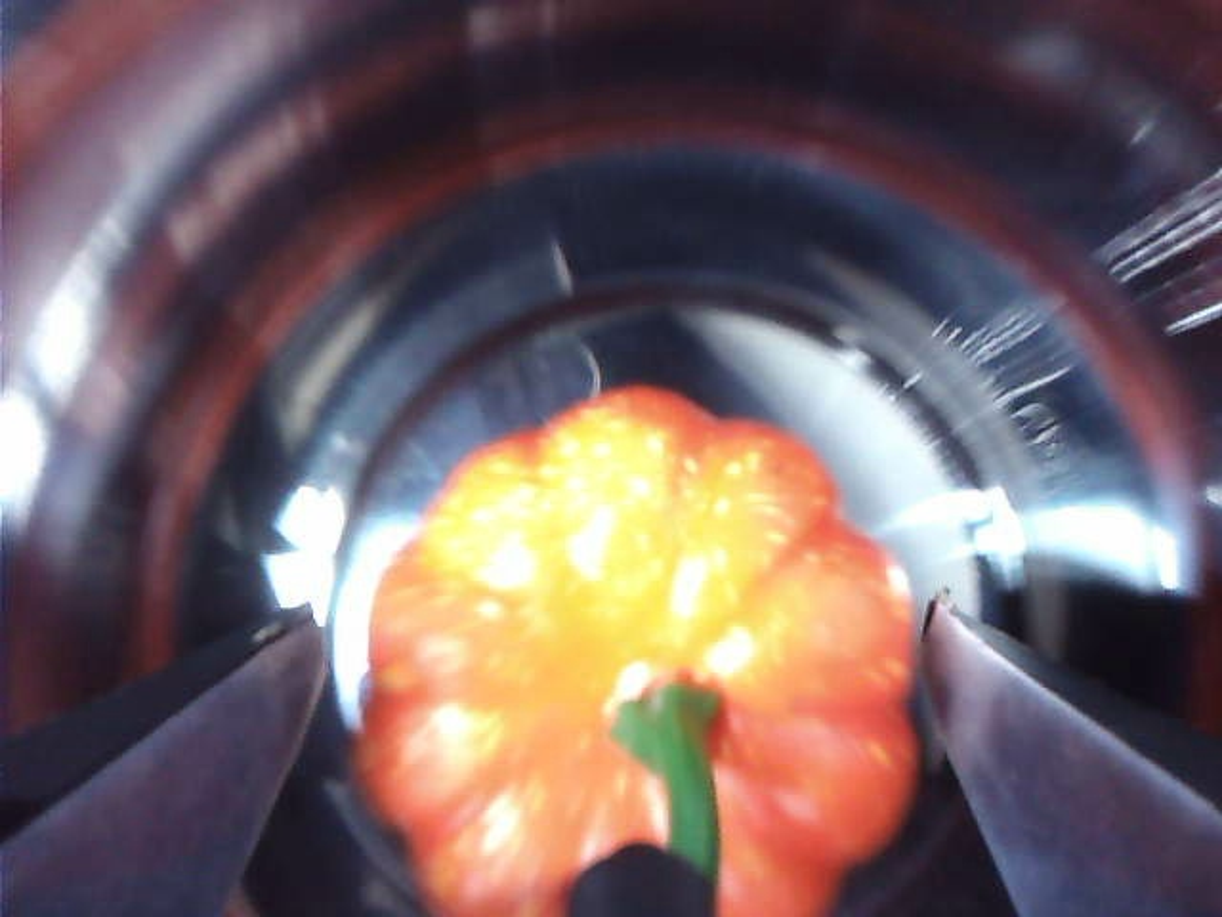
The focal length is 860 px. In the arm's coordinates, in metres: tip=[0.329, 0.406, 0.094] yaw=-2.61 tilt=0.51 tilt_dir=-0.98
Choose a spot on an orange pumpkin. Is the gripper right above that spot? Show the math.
Orange pumpkin: pixel (571, 572)
Going straight down, the gripper lands at: (625, 622)
Offset right in the image ≈ -0.006 m
Offset up in the image ≈ 0.007 m
Image right, in the arm's axes = (cos(yaw), sin(yaw)) = (cos(-2.61), sin(-2.61)) = (-0.862, -0.507)
Image up, in the arm's axes = (-sin(yaw), cos(yaw)) = (0.507, -0.862)
Move = offset right * image right + offset up * image up = -0.006 * (-0.862, -0.507) + 0.007 * (0.507, -0.862) = (0.009, -0.003) m
Goal = tip + move = (0.329, 0.406) + (0.009, -0.003) = (0.338, 0.403) m
Length of the move = sqrt(0.009^2 + (-0.003)^2) = 0.009 m
Lined up (within 0.02 m)? 0.009 < 0.02, so yes
